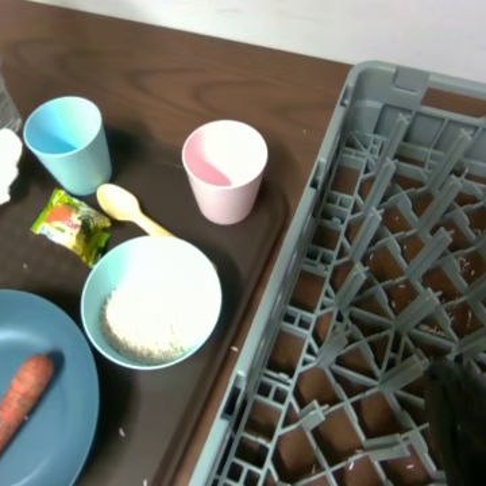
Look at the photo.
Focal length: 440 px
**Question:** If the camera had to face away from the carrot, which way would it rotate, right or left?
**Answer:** Right

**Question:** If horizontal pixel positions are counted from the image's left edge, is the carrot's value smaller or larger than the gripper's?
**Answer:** Smaller

